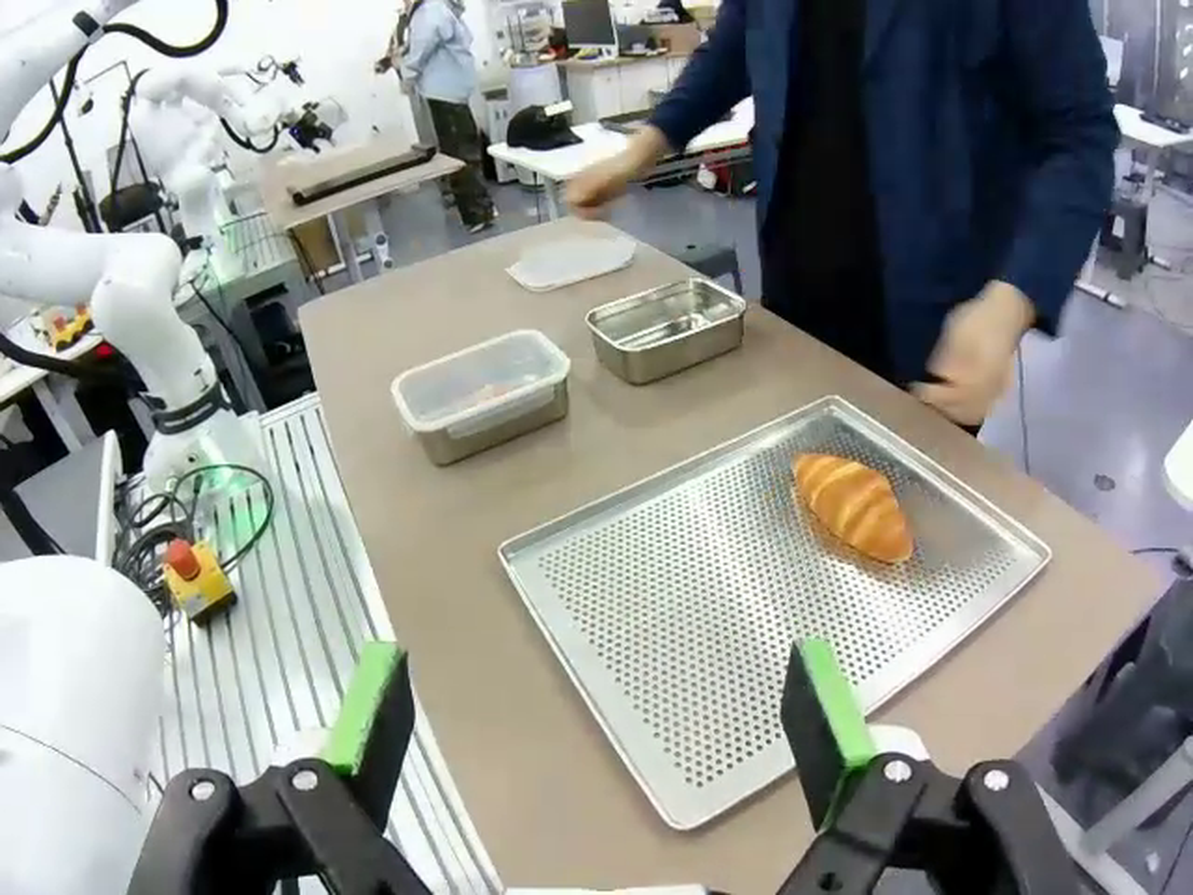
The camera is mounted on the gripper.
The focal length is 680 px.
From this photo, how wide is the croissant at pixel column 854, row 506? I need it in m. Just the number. 0.072
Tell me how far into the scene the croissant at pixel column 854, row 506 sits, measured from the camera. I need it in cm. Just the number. 54.4
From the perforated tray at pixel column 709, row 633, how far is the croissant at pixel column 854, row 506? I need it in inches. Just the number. 6.5
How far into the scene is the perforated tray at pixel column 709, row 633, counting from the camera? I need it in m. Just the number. 0.515
